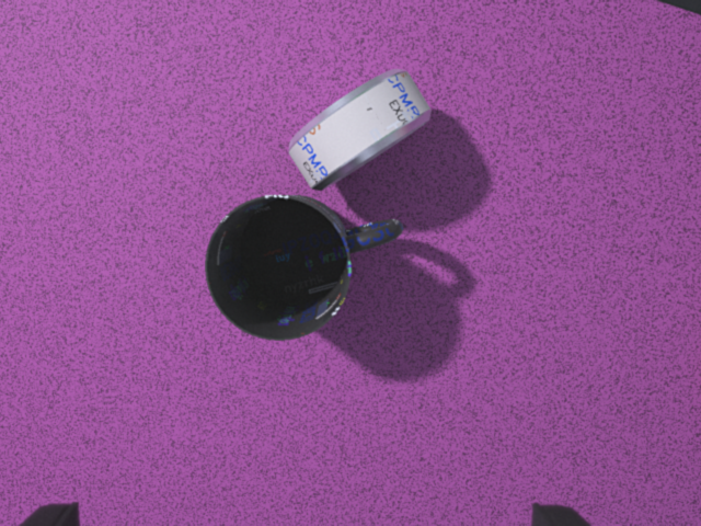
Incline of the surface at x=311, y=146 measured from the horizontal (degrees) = 42
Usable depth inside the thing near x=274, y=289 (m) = 0.09
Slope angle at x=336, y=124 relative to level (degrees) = 14
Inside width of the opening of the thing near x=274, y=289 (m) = 0.08
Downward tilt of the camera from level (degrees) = 83
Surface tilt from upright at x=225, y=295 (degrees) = 0
